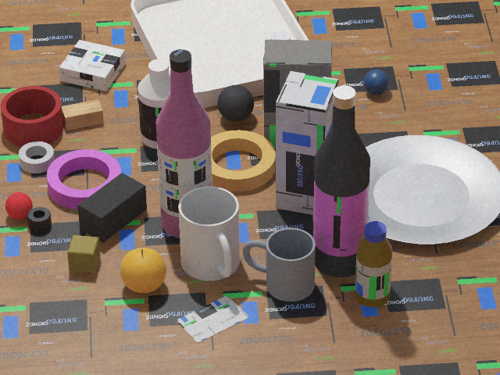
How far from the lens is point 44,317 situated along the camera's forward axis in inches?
107.02

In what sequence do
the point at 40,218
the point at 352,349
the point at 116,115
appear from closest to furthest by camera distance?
the point at 352,349
the point at 40,218
the point at 116,115

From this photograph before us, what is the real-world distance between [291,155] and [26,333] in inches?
17.94

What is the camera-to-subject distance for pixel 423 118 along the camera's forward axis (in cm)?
304.5

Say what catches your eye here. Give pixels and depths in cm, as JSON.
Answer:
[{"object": "card", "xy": [212, 319], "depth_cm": 271.2}, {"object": "bottle", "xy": [373, 266], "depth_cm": 267.8}]

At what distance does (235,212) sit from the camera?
2.725 meters

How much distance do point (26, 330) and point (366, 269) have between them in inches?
18.70

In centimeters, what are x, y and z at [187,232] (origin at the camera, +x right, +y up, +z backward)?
(-8.7, -6.2, -272.8)

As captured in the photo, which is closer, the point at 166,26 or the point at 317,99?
the point at 317,99

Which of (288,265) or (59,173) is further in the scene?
(59,173)

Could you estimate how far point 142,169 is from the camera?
2957mm

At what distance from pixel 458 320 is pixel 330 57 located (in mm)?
453

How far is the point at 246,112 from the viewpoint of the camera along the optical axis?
3.014 meters

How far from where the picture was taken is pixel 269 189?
2.920 meters

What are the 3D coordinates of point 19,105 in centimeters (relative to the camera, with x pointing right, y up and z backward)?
(-35.7, 12.6, -304.3)

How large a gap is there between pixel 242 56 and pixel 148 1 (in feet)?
0.701

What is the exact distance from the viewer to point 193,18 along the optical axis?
3245mm

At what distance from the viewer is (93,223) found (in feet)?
9.261
